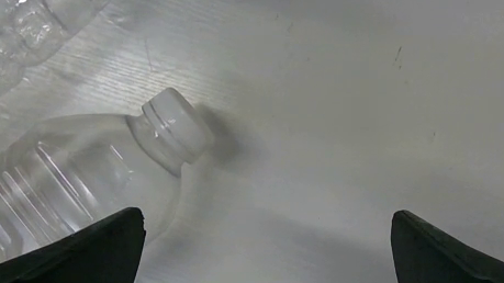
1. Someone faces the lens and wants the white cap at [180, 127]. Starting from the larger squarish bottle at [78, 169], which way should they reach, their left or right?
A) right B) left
B) left
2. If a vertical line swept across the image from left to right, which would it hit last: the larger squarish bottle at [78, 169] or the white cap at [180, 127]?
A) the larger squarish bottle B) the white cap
B) the white cap
